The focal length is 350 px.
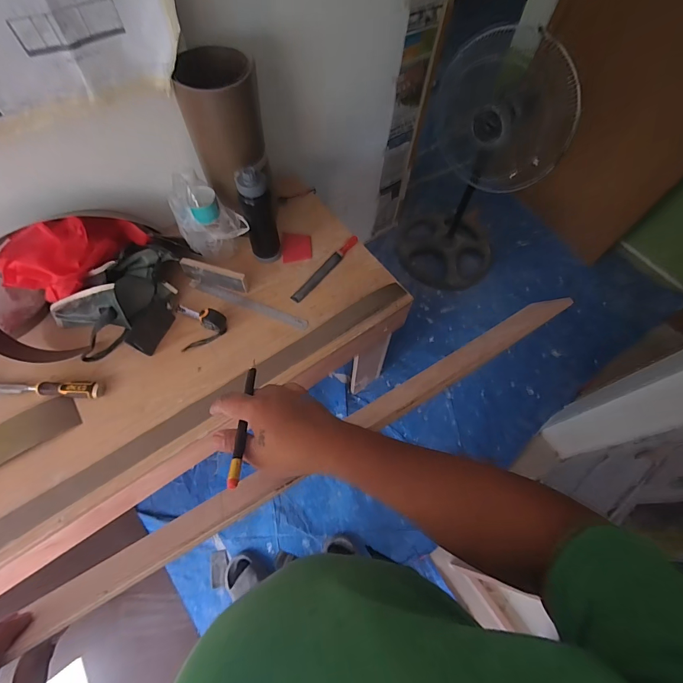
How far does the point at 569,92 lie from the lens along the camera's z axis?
1.00m

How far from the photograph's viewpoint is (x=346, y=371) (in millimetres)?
1502

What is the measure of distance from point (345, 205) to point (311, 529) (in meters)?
1.28

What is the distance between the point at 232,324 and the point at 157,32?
60.8cm

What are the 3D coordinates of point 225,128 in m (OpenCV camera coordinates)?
(-0.257, -0.471, 0.765)

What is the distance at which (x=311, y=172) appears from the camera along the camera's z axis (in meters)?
1.30

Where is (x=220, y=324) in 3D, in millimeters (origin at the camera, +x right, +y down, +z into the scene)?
(-297, -42, 867)

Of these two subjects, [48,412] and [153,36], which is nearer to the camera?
[153,36]

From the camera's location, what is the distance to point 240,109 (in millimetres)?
743

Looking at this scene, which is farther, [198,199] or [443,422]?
[443,422]

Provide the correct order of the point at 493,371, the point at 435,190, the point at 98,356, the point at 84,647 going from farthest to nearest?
1. the point at 435,190
2. the point at 493,371
3. the point at 84,647
4. the point at 98,356

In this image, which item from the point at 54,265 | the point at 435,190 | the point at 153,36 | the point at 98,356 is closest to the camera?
the point at 153,36

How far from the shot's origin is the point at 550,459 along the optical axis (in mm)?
1411

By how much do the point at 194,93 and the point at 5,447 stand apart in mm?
830

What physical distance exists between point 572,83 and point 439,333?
0.98 m

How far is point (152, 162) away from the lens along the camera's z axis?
861mm

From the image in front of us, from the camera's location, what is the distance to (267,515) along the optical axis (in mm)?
1262

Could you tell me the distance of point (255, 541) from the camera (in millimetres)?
1240

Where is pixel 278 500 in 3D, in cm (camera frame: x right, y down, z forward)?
(-22.7, 56.8, 128.8)

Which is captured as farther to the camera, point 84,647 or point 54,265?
point 84,647

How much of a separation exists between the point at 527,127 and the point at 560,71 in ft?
0.56

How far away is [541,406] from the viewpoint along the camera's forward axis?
151.1 centimetres

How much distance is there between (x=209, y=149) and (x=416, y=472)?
82.1cm
